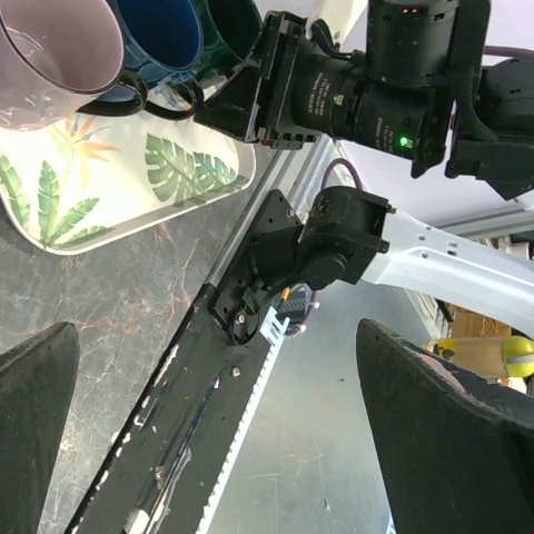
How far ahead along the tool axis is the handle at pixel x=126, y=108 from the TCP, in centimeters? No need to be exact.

25 centimeters

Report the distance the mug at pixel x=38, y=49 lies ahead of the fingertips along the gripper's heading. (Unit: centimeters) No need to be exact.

28 centimeters

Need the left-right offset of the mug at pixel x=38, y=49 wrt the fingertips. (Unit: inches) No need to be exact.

Left: 5 inches

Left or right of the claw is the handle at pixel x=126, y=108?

Left

